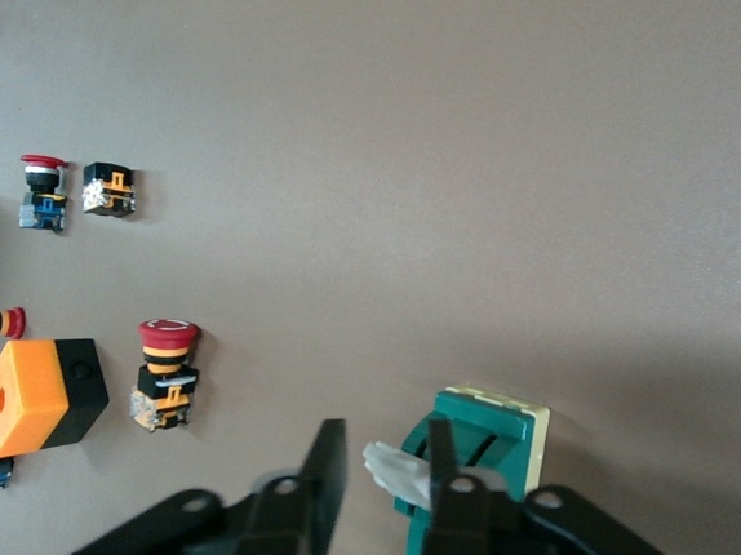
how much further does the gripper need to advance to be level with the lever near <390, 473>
1.2 centimetres.
